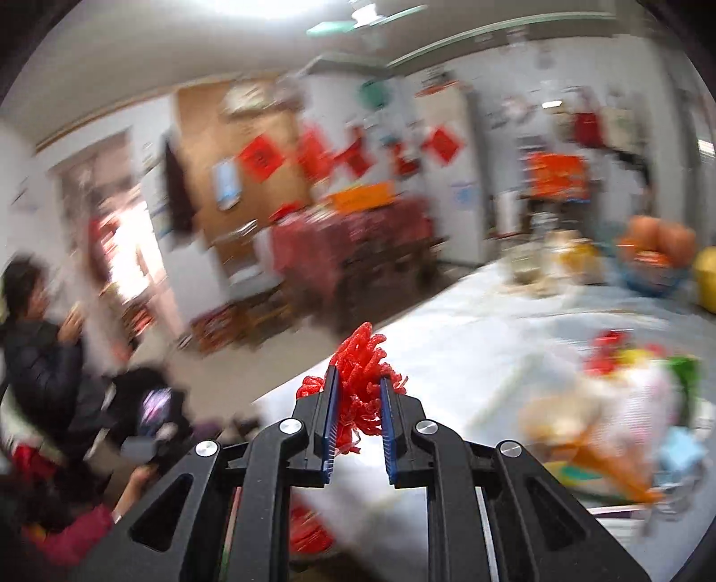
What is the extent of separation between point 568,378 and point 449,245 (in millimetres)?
2614

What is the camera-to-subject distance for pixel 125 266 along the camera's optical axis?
6.826 feet

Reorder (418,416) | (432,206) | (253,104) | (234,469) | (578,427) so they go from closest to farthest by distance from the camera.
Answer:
(234,469) → (418,416) → (578,427) → (253,104) → (432,206)

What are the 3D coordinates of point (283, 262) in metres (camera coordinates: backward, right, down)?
(-1.896, -0.549, -0.304)

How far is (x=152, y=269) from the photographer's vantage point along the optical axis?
5.821 feet

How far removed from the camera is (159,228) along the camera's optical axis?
159.8 cm

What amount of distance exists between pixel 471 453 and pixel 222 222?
2.243 metres

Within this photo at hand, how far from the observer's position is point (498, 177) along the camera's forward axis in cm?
213.2

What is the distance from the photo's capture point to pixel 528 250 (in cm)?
41.4

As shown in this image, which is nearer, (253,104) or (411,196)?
(253,104)

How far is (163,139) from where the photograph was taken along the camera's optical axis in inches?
54.62

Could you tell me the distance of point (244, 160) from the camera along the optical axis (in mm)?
1859

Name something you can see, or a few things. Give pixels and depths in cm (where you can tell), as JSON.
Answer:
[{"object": "fruit bowl", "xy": [654, 255]}, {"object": "white-clothed table", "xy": [470, 340], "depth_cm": 34.2}]

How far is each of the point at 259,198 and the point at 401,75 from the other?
2101 mm

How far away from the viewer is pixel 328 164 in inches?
88.11

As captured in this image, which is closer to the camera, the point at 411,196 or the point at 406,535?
the point at 406,535

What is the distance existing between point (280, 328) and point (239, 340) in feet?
1.179

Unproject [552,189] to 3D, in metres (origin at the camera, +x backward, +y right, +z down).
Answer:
(-1.516, 1.407, -0.848)
